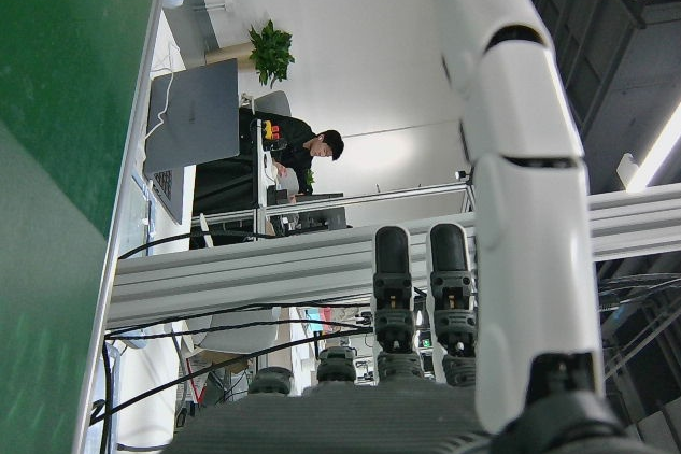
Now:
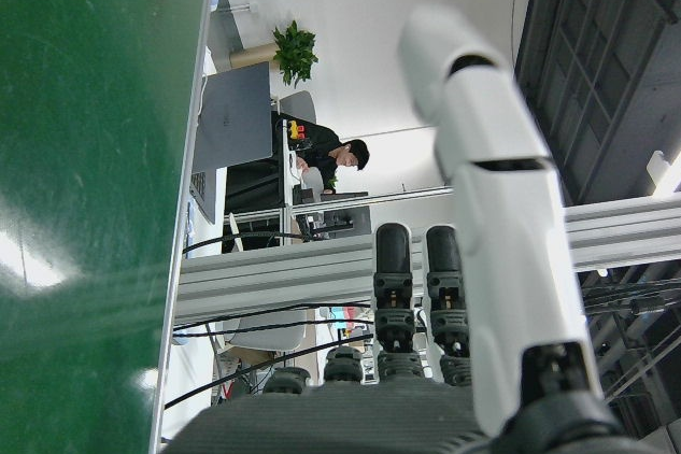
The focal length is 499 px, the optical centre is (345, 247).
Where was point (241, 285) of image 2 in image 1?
[192, 286]
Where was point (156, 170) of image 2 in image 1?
[87, 162]
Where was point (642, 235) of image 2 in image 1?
[602, 233]
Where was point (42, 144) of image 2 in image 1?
out of view
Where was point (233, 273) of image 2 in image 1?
[184, 273]
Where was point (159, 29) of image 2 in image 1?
[96, 14]
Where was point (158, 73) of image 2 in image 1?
[93, 60]
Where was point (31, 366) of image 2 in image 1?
out of view
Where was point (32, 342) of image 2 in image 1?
out of view
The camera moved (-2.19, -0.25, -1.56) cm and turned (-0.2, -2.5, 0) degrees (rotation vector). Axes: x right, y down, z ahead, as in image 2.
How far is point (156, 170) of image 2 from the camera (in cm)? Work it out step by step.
In image 1: (87, 162)
Lens distortion: small
With the camera's turn undone = (87, 162) rotated by (0.2, 2.5, 0) degrees = (114, 162)
Parallax in x = 114 - 156 = -42 px
Pixels from centre = 114 - 345 = -231 px
Depth = (focal length × move right - pixels from centre × move ahead) / parallax = (499 × (-2.19) - (-231) × (-1.56)) / (-42) = (-1092.81 - 360.36) / (-42) = -1453.17 / (-42) = 34.6 cm
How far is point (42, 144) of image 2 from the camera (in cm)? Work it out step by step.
In image 1: out of view, so can't triangulate
Depth by eye ≈ 20.7 cm
